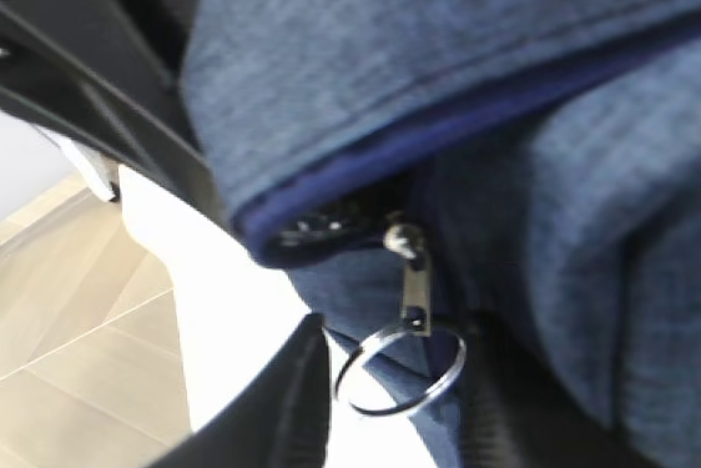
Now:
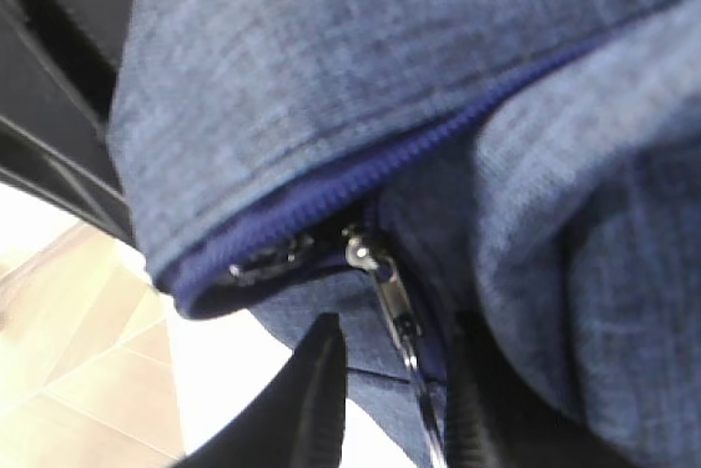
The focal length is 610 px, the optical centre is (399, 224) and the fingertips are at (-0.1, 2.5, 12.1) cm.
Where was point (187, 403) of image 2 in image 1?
[198, 373]
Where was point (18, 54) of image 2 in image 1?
out of view
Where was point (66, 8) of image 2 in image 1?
out of view
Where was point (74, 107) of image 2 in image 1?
[139, 53]
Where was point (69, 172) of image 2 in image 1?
[122, 121]
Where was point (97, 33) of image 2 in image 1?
out of view
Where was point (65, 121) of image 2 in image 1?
[130, 66]
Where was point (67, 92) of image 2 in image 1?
[134, 38]
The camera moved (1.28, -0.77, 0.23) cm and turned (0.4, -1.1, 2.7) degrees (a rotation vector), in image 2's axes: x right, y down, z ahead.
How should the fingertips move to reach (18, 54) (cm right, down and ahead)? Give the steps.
In image 1: out of view, so can't triangulate
Estimated depth ≈ 10.2 cm
Right of the camera = (x - centre x) · depth / focal length = (18 - 399) · 10.2 / 610 = -6.4 cm
Down from the camera = (y - centre y) · depth / focal length = (54 - 224) · 10.2 / 610 = -2.8 cm
From the fingertips = (right, down, depth) - fingertips = (-6.4, -2.8, 10.2) - (-0.1, 2.5, 12.1) = (-6.3, -5.3, -1.9) cm
Between the fingers? no
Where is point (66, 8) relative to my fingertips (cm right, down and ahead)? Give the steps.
In image 1: out of view, so can't triangulate
Estimated depth ≈ 11.0 cm
Right of the camera = (x - centre x) · depth / focal length = (66 - 399) · 11.0 / 610 = -6.0 cm
Down from the camera = (y - centre y) · depth / focal length = (8 - 224) · 11.0 / 610 = -3.9 cm
From the fingertips = (right, down, depth) - fingertips = (-6.0, -3.9, 11.0) - (-0.1, 2.5, 12.1) = (-5.9, -6.4, -1.1) cm
Between the fingers? no
